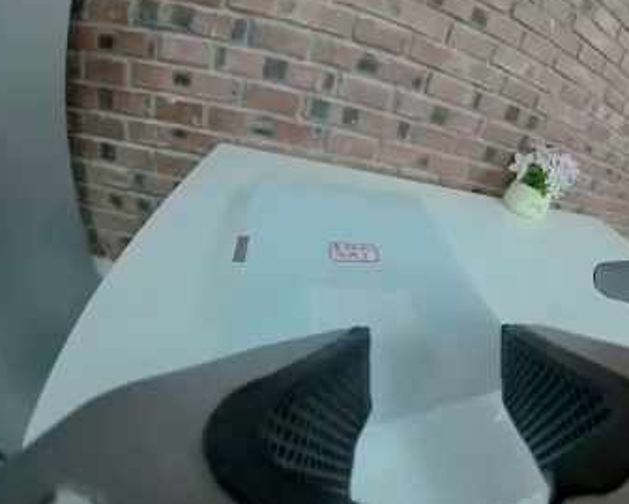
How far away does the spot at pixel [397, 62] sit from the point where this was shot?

0.464 metres

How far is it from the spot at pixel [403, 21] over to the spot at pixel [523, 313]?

0.563 metres

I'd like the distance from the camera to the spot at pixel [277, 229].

0.301 metres

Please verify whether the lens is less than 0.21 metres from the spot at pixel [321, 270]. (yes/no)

no

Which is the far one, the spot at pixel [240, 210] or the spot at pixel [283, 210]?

the spot at pixel [240, 210]

